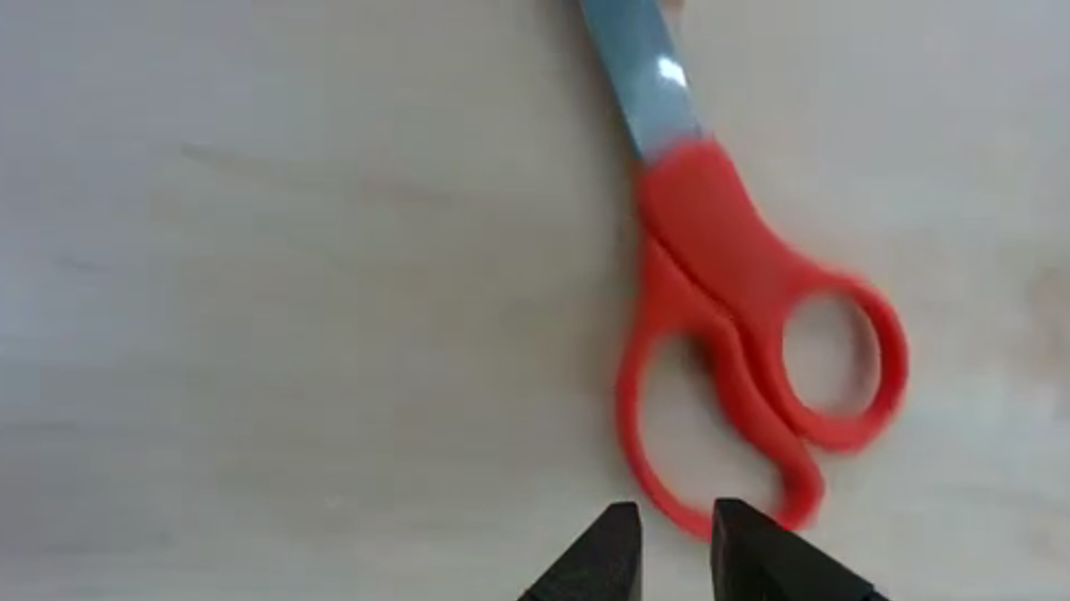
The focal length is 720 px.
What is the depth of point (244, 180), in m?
0.109
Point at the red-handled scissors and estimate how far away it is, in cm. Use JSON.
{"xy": [726, 279], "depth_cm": 12.7}
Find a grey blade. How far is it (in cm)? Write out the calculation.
Pixel: (653, 58)
Endpoints: (612, 82), (675, 57)
Span in the image = √((675 − 612)² + (82 − 57)²) = 68 px
Actual span ≈ 1.1 cm
Depth = focal length × actual span ÷ span in the image = 720 × 1.1 ÷ 68 = 11.6 cm
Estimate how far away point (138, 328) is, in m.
0.112
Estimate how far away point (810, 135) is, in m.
0.124
